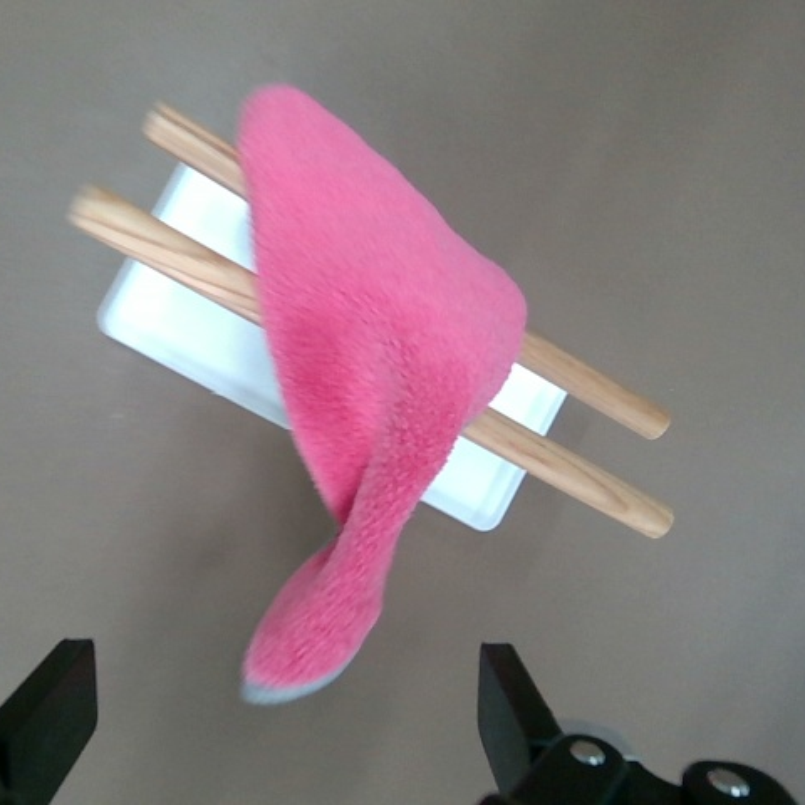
Projected onto the approach axis, the distance from the fingertips to the towel at pixel (378, 336) comes to 46 mm.
Measured sideways from the fingers, the position of the towel at pixel (378, 336) is 25 mm to the right.
